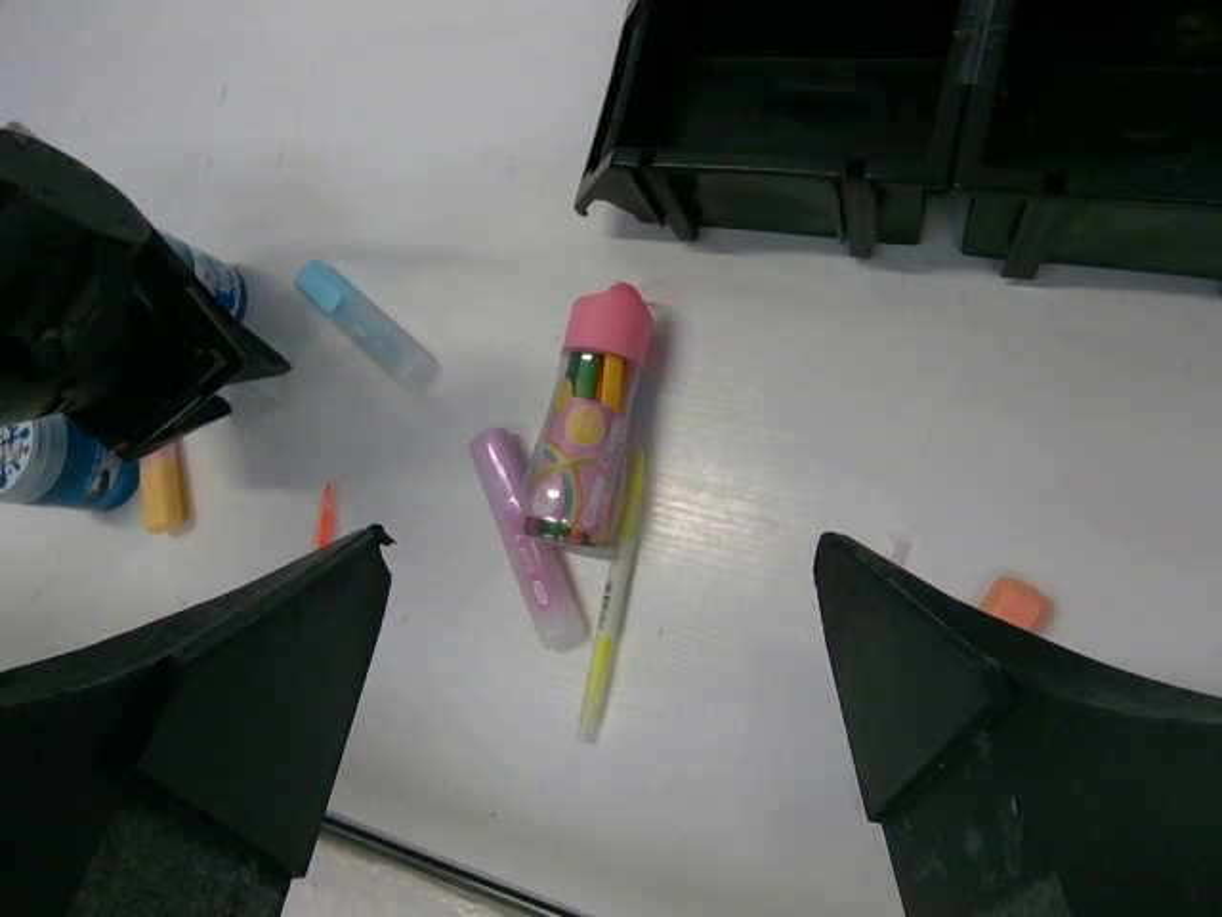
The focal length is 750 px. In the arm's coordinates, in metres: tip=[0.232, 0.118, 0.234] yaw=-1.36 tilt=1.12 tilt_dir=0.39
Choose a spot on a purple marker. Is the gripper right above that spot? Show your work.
Purple marker: pixel (499, 457)
Going straight down, the gripper lands at: (777, 591)
Gap right in the image ~ -0.138 m
Gap up in the image ~ 0.068 m
Image right, in the arm's axes = (cos(yaw), sin(yaw)) = (cos(-1.36), sin(-1.36)) = (0.209, -0.978)
Image up, in the arm's axes = (-sin(yaw), cos(yaw)) = (0.978, 0.209)
Move = gap right * image right + gap up * image up = -0.138 * (0.209, -0.978) + 0.068 * (0.978, 0.209) = (0.038, 0.149) m
New position = tip + move = (0.232, 0.118) + (0.038, 0.149) = (0.270, 0.267) m
Length of the move = sqrt(0.038**2 + 0.149**2) = 0.154 m
Lined up (within 0.02 m)? 0.154 >= 0.02, so no
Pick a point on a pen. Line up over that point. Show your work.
Pen: pixel (631, 533)
Going straight down, the gripper lands at: (777, 591)
Gap right in the image ~ -0.070 m
Gap up in the image ~ 0.028 m
Image right, in the arm's axes = (cos(yaw), sin(yaw)) = (cos(-1.36), sin(-1.36)) = (0.209, -0.978)
Image up, in the arm's axes = (-sin(yaw), cos(yaw)) = (0.978, 0.209)
Move = gap right * image right + gap up * image up = -0.070 * (0.209, -0.978) + 0.028 * (0.978, 0.209) = (0.013, 0.074) m
New position = tip + move = (0.232, 0.118) + (0.013, 0.074) = (0.245, 0.192) m
Length of the move = sqrt(0.013**2 + 0.074**2) = 0.075 m
Lined up before moving (within 0.02 m)? 0.075 >= 0.02, so no
